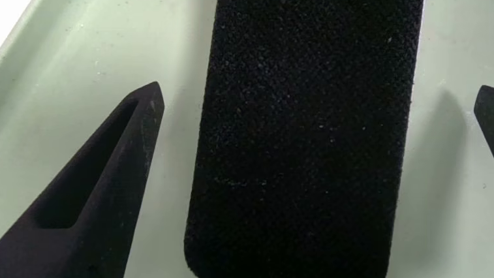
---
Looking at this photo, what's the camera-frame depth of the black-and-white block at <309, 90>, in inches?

4.4

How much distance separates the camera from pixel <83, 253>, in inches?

3.0

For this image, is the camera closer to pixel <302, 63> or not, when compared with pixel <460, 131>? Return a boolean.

True

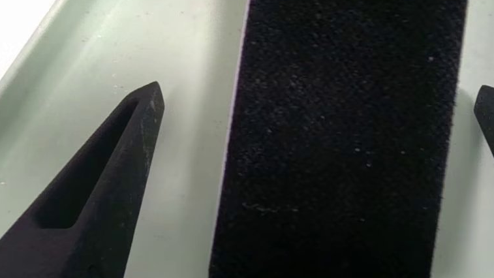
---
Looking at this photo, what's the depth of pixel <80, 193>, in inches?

3.5

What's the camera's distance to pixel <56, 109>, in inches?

5.9

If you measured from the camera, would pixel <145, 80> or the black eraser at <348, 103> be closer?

black eraser at <348, 103>

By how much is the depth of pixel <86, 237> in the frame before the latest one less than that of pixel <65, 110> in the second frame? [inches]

2.8

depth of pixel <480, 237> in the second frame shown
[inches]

5.0

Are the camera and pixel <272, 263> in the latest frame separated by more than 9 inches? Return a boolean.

False

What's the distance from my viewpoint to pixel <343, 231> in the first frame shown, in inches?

4.4

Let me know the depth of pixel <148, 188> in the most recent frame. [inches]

5.7

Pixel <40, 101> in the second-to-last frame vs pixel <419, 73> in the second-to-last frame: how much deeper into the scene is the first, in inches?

0.8

